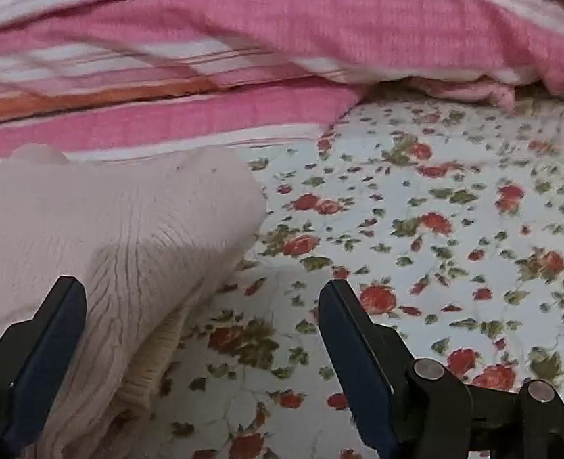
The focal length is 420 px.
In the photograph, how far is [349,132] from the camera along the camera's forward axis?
35.8cm

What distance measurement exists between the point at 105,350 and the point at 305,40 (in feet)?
1.004

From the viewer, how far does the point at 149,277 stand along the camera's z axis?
5.85 inches

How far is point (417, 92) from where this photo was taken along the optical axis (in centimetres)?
41.6

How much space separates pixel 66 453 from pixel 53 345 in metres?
0.044

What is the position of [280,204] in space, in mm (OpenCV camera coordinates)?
(-1, -17, 282)

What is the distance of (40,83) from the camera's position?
0.362 m

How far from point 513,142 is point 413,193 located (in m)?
0.134

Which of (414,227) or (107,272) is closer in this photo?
(107,272)

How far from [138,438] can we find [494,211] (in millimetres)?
240

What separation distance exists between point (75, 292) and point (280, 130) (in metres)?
0.275

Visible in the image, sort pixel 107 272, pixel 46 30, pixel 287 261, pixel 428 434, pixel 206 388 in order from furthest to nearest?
1. pixel 46 30
2. pixel 287 261
3. pixel 206 388
4. pixel 107 272
5. pixel 428 434

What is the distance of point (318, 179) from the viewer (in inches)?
11.85

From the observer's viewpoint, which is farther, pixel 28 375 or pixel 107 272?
pixel 107 272

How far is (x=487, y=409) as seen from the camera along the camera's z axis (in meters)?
0.077

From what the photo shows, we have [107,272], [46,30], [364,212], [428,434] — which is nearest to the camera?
[428,434]

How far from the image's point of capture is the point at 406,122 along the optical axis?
364mm

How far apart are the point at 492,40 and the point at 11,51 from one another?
0.489 m

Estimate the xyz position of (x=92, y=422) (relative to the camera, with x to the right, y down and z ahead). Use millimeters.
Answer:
(-52, 58, 103)

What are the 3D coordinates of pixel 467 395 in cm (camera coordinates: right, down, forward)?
(4.0, 3.5, 7.6)

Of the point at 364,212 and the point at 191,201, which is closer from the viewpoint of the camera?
the point at 191,201

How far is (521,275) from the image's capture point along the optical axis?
20.2 centimetres

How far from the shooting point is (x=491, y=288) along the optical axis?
0.651 feet
